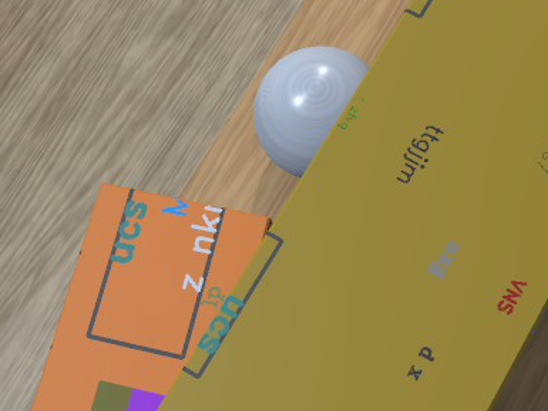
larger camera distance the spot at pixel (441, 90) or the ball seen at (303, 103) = The ball seen at (303, 103).
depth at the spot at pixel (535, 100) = 23.4 cm.
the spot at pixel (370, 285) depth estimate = 22.7 cm.
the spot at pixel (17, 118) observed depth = 154.1 cm.
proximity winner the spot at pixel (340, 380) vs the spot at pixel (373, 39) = The spot at pixel (340, 380).
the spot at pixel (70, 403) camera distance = 36.3 cm.
